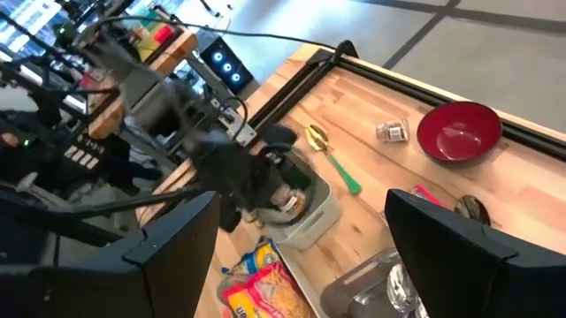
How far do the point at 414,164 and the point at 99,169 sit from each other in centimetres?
180.6

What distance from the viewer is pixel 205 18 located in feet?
12.42

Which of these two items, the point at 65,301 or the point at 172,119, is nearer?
the point at 65,301

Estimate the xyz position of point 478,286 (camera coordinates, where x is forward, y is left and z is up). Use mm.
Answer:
(64, -44, -29)

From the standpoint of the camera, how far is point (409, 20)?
195.5 centimetres

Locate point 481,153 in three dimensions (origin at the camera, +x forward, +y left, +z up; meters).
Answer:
(0.403, -0.283, 0.005)

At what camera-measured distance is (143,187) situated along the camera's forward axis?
2.05 metres

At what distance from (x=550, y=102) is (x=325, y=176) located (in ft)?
4.03

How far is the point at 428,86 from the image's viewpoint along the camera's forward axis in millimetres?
580

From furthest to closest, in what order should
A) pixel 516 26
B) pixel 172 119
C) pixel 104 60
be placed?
pixel 516 26
pixel 104 60
pixel 172 119

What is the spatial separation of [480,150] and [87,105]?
191.5cm

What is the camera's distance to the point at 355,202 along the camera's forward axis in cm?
53.7

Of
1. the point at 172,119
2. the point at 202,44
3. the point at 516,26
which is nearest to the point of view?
the point at 172,119

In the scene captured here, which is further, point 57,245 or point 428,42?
point 57,245

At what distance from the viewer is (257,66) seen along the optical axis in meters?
2.64

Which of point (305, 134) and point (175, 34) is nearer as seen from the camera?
point (305, 134)

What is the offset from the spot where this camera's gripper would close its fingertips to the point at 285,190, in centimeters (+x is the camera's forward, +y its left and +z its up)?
(36.7, 0.4, -3.6)

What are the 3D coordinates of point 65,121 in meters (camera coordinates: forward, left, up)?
(1.625, 1.234, 0.203)

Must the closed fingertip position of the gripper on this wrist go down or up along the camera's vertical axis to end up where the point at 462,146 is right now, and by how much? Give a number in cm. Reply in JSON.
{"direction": "up", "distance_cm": 3.6}

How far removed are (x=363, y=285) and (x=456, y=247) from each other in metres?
0.42

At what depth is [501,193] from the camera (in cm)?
42.4

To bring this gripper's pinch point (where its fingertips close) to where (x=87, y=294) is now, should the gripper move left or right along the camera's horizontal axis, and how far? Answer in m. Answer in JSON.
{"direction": "left", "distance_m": 0.040}

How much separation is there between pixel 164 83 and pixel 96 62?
0.14 metres

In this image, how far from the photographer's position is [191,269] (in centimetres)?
8.1

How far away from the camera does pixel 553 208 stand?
0.38 m

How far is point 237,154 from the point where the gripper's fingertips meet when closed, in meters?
0.23

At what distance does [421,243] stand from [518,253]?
0.03 metres
